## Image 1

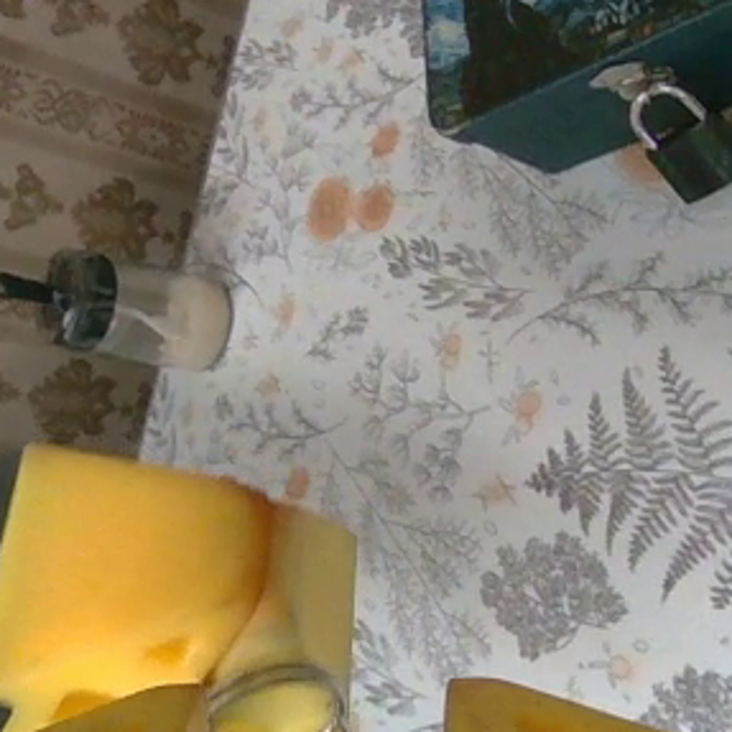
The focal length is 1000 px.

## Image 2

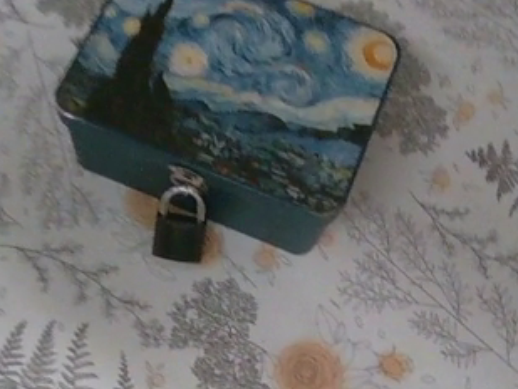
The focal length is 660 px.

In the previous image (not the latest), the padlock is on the right.
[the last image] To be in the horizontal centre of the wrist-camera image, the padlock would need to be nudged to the right.
